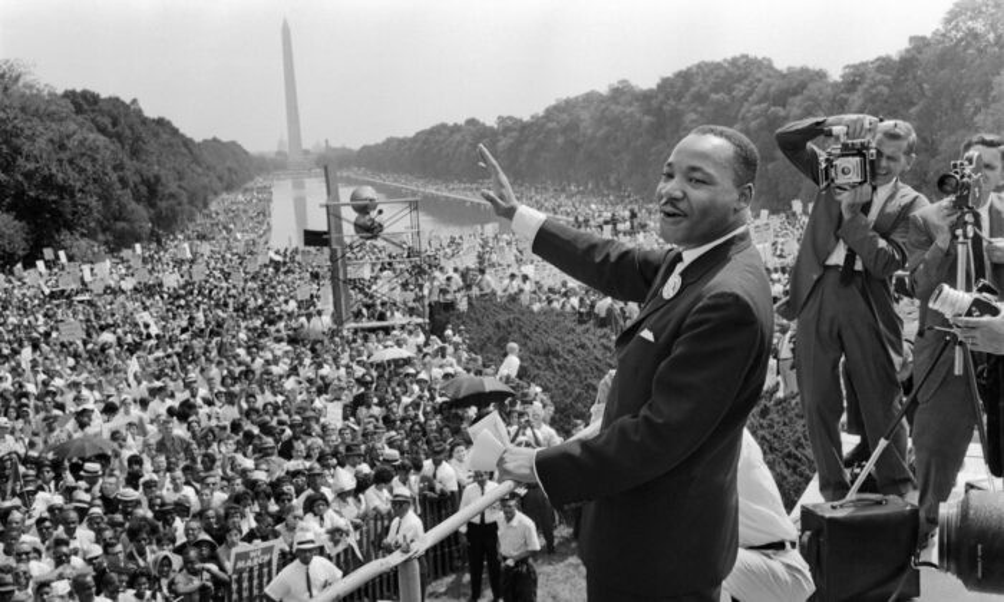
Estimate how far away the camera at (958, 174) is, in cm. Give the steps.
Edge pixels: (978, 154), (941, 194)
Real span ~ 21.1 cm
Span in pixels = sqrt((978 - 941)**2 + (194 - 154)**2) = 54 px
Focal length ~ 1050 px
Distance = focal length * real span / span in pixels = 1050 * 21.1 / 54 = 410.3 cm
